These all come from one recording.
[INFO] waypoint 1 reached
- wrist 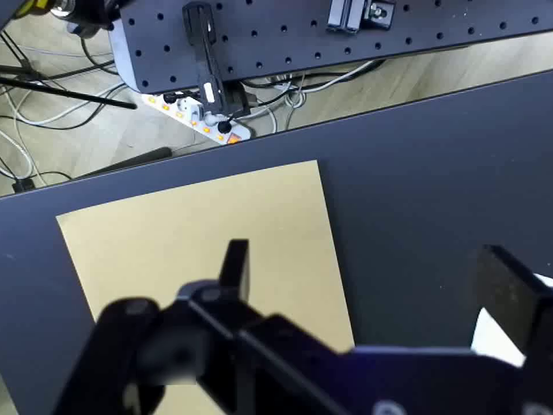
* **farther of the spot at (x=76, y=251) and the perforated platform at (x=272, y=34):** The spot at (x=76, y=251).
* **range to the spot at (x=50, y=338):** 54.7 centimeters.
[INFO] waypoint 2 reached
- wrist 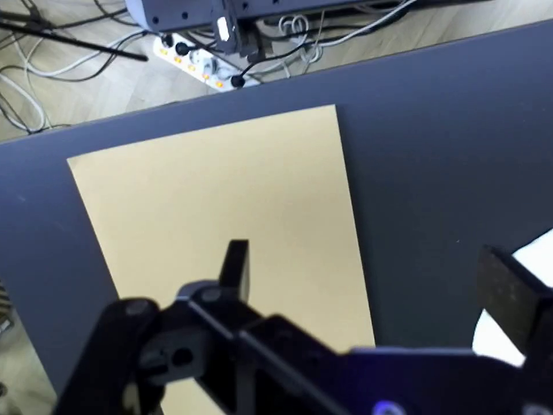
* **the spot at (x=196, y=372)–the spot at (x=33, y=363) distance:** 193.4 centimeters.
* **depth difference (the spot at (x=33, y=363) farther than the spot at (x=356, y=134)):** 125.7 centimeters.
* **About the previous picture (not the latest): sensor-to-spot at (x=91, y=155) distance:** 130.9 centimeters.
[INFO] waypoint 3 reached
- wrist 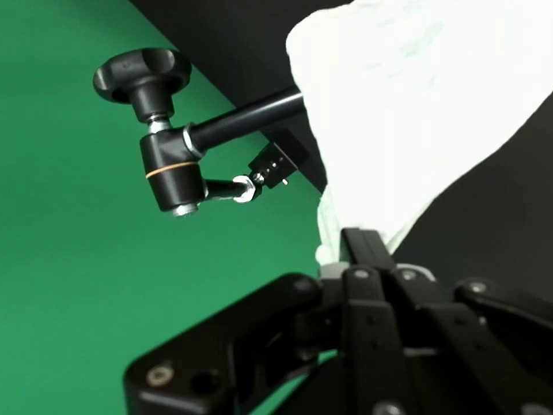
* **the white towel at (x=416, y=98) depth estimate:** 18.2 centimeters.
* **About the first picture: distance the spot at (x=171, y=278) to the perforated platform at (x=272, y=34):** 29.5 centimeters.
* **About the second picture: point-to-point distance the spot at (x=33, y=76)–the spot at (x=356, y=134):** 120.2 centimeters.
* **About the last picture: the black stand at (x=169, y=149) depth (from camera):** 31.5 centimeters.
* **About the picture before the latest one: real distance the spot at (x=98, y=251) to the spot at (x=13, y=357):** 152.8 centimeters.
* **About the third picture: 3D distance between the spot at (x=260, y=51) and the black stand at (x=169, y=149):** 22.3 centimeters.
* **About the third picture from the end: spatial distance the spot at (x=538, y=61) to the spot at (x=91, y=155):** 129.4 centimeters.
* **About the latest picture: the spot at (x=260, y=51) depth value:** 48.2 centimeters.
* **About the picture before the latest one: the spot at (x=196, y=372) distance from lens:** 11.6 centimeters.
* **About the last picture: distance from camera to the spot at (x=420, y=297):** 11.3 centimeters.
